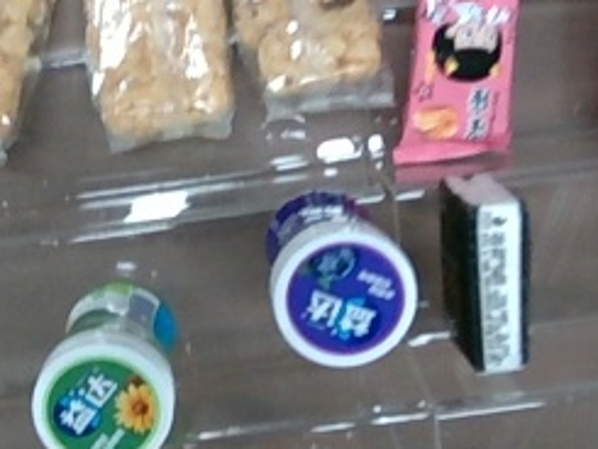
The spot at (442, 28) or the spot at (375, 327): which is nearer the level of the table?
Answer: The spot at (442, 28).
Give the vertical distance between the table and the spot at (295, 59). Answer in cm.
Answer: 5.3 centimeters.
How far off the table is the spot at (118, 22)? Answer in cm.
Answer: 3.0 centimeters.
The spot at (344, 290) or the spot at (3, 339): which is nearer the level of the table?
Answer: The spot at (3, 339).
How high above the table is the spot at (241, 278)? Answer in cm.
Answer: 0.0 centimeters.
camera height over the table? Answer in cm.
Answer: 51.4 centimeters.
